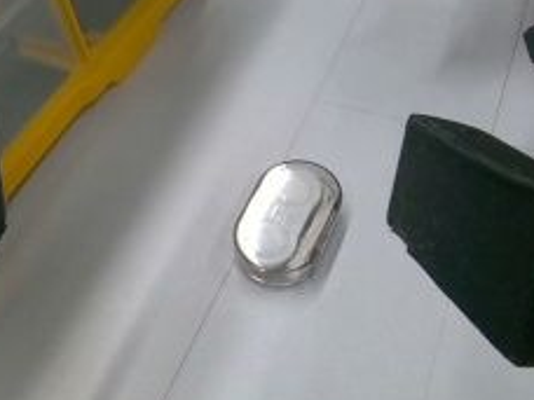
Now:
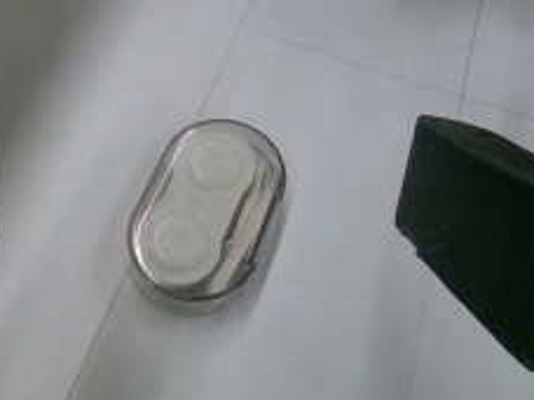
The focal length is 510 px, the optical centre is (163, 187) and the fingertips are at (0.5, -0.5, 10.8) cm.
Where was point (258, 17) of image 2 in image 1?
[328, 91]
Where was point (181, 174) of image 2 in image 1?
[269, 195]
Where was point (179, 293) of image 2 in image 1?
[267, 270]
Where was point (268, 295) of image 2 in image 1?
[333, 279]
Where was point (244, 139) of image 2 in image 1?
[314, 173]
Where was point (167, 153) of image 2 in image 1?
[260, 182]
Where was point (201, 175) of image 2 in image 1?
[283, 196]
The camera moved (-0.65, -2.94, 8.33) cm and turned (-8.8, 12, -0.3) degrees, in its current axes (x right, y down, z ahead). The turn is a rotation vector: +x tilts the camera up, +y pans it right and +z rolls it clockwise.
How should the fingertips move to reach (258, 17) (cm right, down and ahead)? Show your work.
In image 1: (328, 91)
Lens distortion: small
Corrected for the turn = (328, 91) rotated by (8.8, -12, 0.3) degrees = (221, 13)
Disparity in x = 221 - 258 = -37 px
Pixels from centre = 221 - 163 = 58 px
Depth = (focal length × move right - pixels from centre × move ahead) / disparity = (510 × (-0.65) - 58 × 8.33) / (-37) = (-331.5 - 483.14) / (-37) = -814.64 / (-37) = 22.0 cm
Right of the camera = (x - centre x) × depth / focal length = (258 - 163) × 22.0 / 510 = 4.1 cm
Down from the camera = (y - centre y) × depth / focal length = (17 - 187) × 22.0 / 510 = -7.3 cm
Offset = (right, down, depth) - fingertips = (4.1, -7.3, 22.0) - (0.5, -0.5, 10.8) = (3.6, -6.8, 11.2) cm
Between the fingers? no
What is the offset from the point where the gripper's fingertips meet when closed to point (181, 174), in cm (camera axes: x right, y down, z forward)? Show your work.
In image 1: (269, 195)
Lens distortion: small
Corrected for the turn = (269, 195) rotated by (8.8, -12, 0.3) degrees = (161, 117)
Disparity in y = 117 - 174 = -57 px
Pixels from centre = 117 - 187 = -70 px
Depth = (focal length × move down - pixels from centre × move ahead) / disparity = (510 × (-2.94) - (-70) × 8.33) / (-57) = (-1499.4 - (-583.1)) / (-57) = -916.3 / (-57) = 16.1 cm
Right of the camera = (x - centre x) × depth / focal length = (181 - 163) × 16.1 / 510 = 0.6 cm
Down from the camera = (y - centre y) × depth / focal length = (174 - 187) × 16.1 / 510 = -0.4 cm
Offset = (right, down, depth) - fingertips = (0.6, -0.4, 16.1) - (0.5, -0.5, 10.8) = (0.1, 0.1, 5.3) cm
Between the fingers? no
